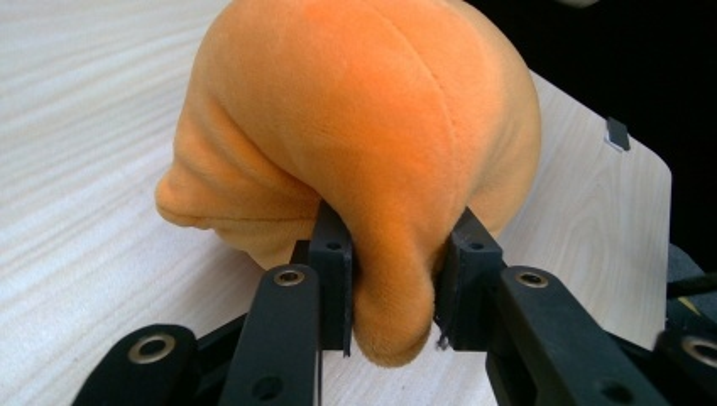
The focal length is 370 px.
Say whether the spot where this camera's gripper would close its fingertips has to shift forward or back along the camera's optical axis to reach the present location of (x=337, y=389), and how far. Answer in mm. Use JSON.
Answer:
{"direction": "forward", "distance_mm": 39}

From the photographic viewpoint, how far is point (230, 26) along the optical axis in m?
0.079

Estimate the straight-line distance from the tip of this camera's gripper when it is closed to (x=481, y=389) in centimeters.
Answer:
10.9

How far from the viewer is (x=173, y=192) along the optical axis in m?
0.108

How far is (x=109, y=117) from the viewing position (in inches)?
7.69

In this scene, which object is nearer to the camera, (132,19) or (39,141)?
(39,141)

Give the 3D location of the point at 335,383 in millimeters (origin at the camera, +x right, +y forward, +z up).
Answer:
(-10, 153, -75)

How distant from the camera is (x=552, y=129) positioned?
0.334 meters

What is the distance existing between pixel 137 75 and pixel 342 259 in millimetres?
212

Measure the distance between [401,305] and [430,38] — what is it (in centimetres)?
5.5

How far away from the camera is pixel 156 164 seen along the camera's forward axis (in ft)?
0.614

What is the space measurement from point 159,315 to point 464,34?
14.9 cm

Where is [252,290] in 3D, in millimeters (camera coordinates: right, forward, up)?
(-48, 165, -39)

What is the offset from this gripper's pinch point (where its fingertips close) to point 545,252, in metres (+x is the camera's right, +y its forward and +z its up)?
(0.112, 0.124, -0.025)

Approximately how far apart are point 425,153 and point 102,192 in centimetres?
16.5

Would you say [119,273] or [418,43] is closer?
[418,43]

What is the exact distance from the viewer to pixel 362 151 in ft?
0.236

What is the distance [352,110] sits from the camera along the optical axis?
7.1cm

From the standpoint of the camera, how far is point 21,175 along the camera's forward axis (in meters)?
0.163

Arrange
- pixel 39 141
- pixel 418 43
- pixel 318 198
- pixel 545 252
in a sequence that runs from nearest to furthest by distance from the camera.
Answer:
pixel 418 43 < pixel 318 198 < pixel 39 141 < pixel 545 252

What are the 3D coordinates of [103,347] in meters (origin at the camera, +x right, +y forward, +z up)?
(-0.095, 0.136, -0.054)

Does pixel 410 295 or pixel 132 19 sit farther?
pixel 132 19

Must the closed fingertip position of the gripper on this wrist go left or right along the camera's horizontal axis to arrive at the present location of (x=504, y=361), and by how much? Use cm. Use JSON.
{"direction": "right", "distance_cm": 1.9}

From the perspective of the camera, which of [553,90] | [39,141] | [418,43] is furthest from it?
[553,90]

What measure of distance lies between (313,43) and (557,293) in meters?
0.066

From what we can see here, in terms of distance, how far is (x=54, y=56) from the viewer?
0.208 m
